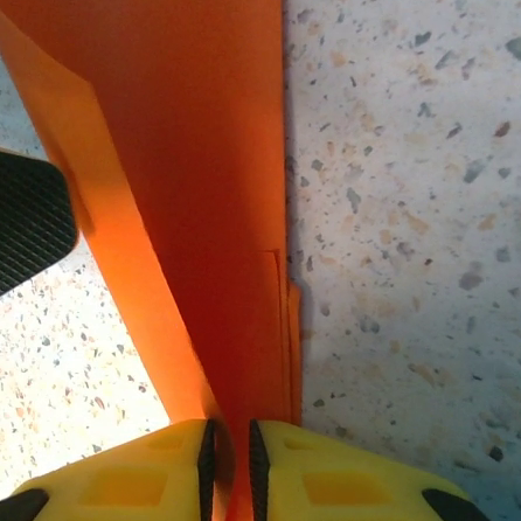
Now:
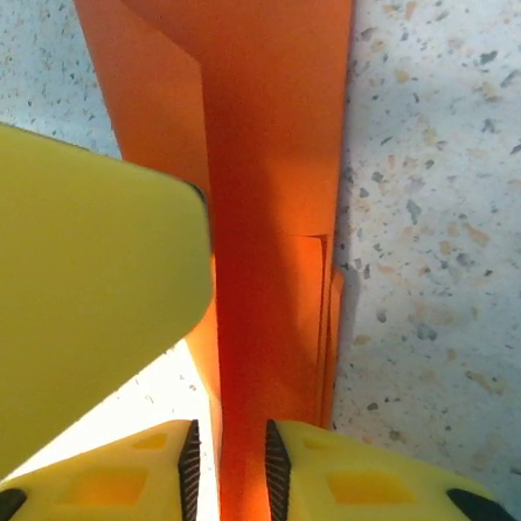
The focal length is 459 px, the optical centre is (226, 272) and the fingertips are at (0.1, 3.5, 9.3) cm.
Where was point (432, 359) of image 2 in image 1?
[376, 352]
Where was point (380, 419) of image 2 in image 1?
[326, 416]
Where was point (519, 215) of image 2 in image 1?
[456, 201]
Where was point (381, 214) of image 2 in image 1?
[322, 203]
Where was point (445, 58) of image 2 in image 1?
[380, 41]
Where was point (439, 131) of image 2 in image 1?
[377, 116]
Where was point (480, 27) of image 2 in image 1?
[414, 7]
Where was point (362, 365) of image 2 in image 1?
[308, 360]
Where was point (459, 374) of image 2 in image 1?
[402, 367]
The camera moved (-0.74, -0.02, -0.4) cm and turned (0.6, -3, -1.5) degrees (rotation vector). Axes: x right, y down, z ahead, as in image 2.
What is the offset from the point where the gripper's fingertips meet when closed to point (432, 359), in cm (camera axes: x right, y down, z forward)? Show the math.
Match in image 1: (376, 352)
Lens distortion: small
Without the rotation = (376, 352) rotated by (-0.6, 3, 1.5) degrees = (401, 363)
Shift in x = 401 - 432 = -31 px
Pixels from centre = 401 - 226 = 175 px
Depth = (focal length * move right - pixels from centre * move ahead) / shift = (459 * (-0.74) - 175 * (-0.4)) / (-31) = (-339.66 - (-70)) / (-31) = -269.66 / (-31) = 8.7 cm
Right of the camera = (x - centre x) * depth / focal length = (432 - 226) * 8.7 / 459 = 3.9 cm
Down from the camera = (y - centre y) * depth / focal length = (359 - 272) * 8.7 / 459 = 1.6 cm
From the fingertips = (right, down, depth) - fingertips = (3.9, 1.6, 8.7) - (0.1, 3.5, 9.3) = (3.8, -1.9, -0.6) cm
Would closing now pinch that exact spot? no
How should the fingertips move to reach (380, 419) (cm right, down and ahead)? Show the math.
Match in image 1: (326, 416)
Lens distortion: small
Without the rotation = (326, 416) rotated by (-0.6, 3, 1.5) degrees = (348, 426)
Shift in x = 348 - 380 = -32 px
Pixels from centre = 348 - 226 = 122 px
Depth = (focal length * move right - pixels from centre * move ahead) / shift = (459 * (-0.74) - 122 * (-0.4)) / (-32) = (-339.66 - (-48.8)) / (-32) = -290.86 / (-32) = 9.1 cm
Right of the camera = (x - centre x) * depth / focal length = (380 - 226) * 9.1 / 459 = 3.1 cm
Down from the camera = (y - centre y) * depth / focal length = (419 - 272) * 9.1 / 459 = 2.9 cm
From the fingertips = (right, down, depth) - fingertips = (3.1, 2.9, 9.1) - (0.1, 3.5, 9.3) = (3.0, -0.6, -0.2) cm
Would closing now pinch that exact spot? maybe
